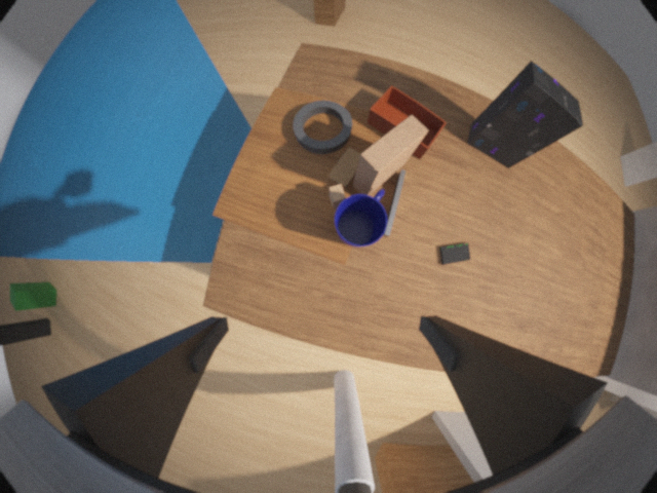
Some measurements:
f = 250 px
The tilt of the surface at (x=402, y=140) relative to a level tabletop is 0 deg.
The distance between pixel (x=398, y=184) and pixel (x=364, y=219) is 85 mm.
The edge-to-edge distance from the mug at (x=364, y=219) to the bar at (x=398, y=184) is 16 mm.
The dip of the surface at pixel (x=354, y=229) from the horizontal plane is 0 deg.
